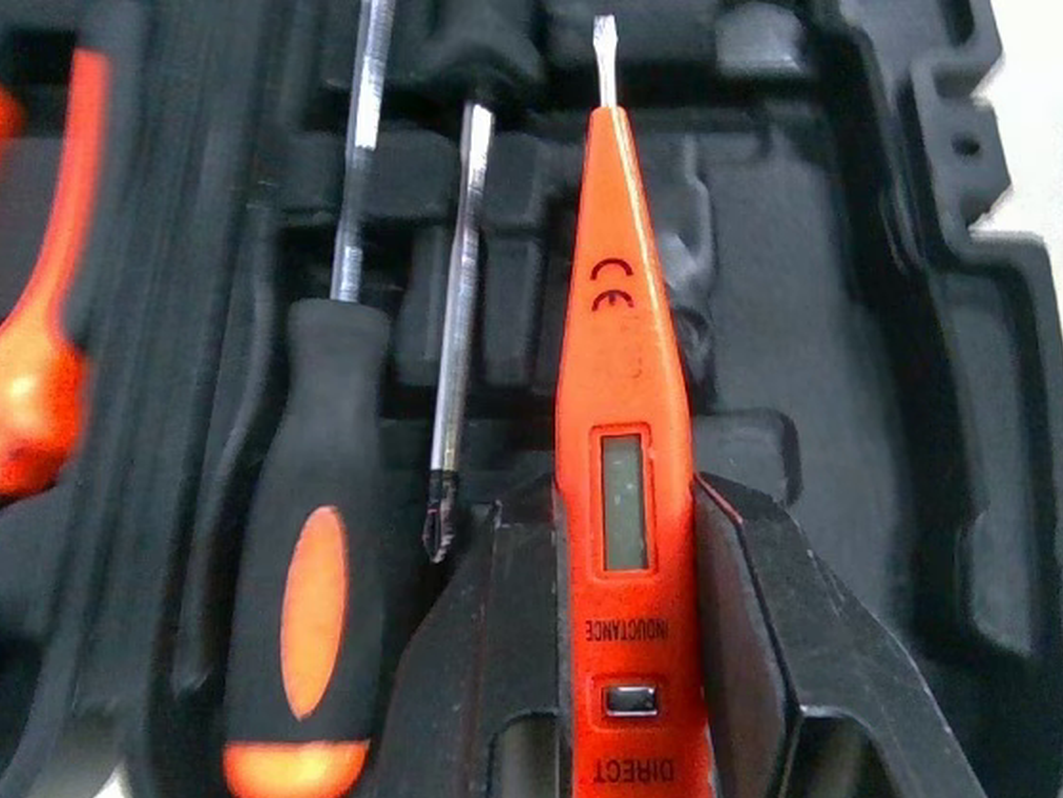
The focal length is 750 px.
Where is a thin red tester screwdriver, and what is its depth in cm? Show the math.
Pixel: (615, 480)
Edges: (558, 459), (691, 455)
Size in pixels = sqrt((691 - 558)**2 + (459 - 455)**2) = 133 px
Actual size ~ 1.6 cm
Distance from the camera = focal length * actual size / size in pixels = 750 * 1.6 / 133 = 9.0 cm
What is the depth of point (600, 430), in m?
0.089
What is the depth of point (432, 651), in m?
0.066
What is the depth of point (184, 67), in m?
0.137
